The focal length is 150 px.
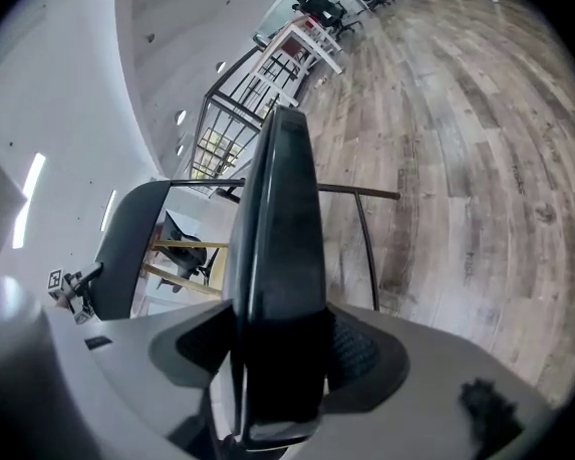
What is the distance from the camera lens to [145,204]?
34.6 centimetres

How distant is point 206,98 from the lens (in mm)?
1220

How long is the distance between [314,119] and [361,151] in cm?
78.7

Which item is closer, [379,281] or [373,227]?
[379,281]

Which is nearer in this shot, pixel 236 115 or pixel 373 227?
pixel 373 227

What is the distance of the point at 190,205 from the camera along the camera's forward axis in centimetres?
478.1

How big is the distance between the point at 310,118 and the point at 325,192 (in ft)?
3.24

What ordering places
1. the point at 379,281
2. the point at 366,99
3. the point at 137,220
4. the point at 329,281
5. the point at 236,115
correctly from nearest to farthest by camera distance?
the point at 137,220
the point at 379,281
the point at 329,281
the point at 366,99
the point at 236,115

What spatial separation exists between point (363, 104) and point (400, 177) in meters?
0.67

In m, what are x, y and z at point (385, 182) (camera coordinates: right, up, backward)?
(0.410, 0.196, -0.555)

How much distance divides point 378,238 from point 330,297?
0.30 meters

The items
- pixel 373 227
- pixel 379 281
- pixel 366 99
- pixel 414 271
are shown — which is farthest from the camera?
pixel 366 99

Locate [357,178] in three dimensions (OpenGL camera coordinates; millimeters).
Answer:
(339, 246, -672)

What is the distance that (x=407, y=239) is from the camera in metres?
0.44

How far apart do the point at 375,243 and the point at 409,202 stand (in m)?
0.20

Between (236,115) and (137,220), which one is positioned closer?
(137,220)

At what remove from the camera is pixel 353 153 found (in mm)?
731

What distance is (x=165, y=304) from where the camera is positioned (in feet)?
3.54

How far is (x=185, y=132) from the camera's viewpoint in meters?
5.19

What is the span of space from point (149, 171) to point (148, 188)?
572.6 centimetres

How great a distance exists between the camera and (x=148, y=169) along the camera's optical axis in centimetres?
371.1

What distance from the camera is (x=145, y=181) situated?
146.22 inches

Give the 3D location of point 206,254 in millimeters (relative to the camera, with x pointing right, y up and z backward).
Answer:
(-865, -266, -1470)
